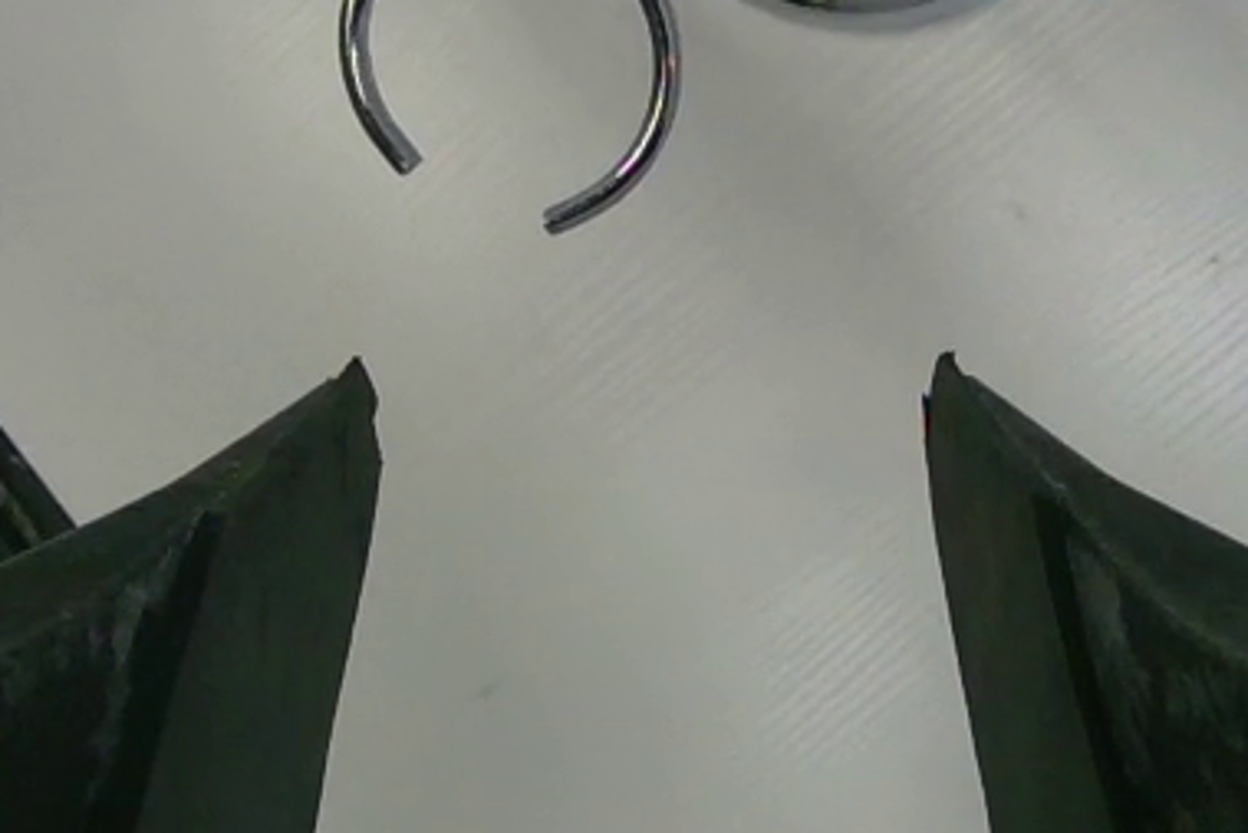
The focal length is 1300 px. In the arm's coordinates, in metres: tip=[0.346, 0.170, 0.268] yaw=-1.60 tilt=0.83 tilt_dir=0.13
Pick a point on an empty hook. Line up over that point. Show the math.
Empty hook: pixel (515, 44)
Where the gripper would land: (825, 251)
Offset right in the image ≈ -0.098 m
Offset up in the image ≈ 0.065 m
Image right, in the arm's axes = (cos(yaw), sin(yaw)) = (cos(-1.60), sin(-1.60)) = (-0.029, -1.000)
Image up, in the arm's axes = (-sin(yaw), cos(yaw)) = (1.000, -0.029)
Move = offset right × image right + offset up × image up = -0.098 × (-0.029, -1.000) + 0.065 × (1.000, -0.029) = (0.068, 0.096) m
Goal = tip + move = (0.346, 0.170) + (0.068, 0.096) = (0.414, 0.266) m
Distance to move = √(0.068² + 0.096²) = 0.118 m
Already lined up (within 0.02 m)? 0.118 ≥ 0.02, so no
